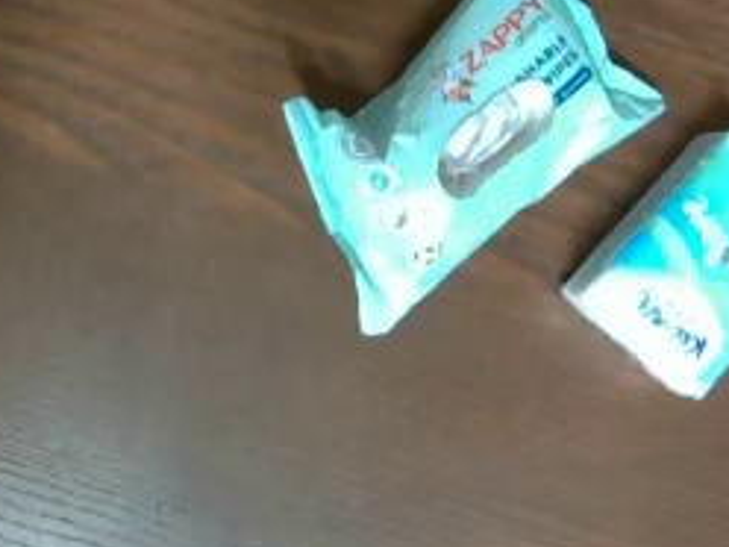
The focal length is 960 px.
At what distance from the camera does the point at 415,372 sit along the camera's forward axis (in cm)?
35.0

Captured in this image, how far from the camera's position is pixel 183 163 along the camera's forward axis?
1.111ft

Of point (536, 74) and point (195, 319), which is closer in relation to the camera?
point (536, 74)

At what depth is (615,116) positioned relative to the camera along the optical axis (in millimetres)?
331

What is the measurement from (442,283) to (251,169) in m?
0.08

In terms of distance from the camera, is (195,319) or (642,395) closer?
(195,319)

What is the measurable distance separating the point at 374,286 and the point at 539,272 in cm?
6.5

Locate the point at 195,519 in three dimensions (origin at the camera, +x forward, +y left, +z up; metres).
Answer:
(0.338, 0.061, -0.089)

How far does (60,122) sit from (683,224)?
0.21 m

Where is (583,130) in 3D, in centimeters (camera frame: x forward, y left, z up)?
(32.8, -6.7, 4.5)

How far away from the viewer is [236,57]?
34.2cm

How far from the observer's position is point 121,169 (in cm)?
33.5

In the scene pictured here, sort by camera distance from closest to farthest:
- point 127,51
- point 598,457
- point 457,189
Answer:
point 457,189
point 127,51
point 598,457

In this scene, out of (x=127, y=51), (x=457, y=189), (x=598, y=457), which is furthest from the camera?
(x=598, y=457)

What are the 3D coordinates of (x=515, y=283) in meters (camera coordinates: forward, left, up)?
(0.355, -0.051, -0.004)

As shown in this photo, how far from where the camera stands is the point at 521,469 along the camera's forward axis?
1.164ft

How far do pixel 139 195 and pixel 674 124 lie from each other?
187 millimetres

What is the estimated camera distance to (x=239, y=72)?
13.45 inches

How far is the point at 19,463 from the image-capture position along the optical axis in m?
0.33

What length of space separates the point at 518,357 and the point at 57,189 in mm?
174

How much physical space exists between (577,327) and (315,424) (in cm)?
9.7

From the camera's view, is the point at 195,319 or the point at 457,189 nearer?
the point at 457,189

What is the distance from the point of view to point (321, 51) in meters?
0.35
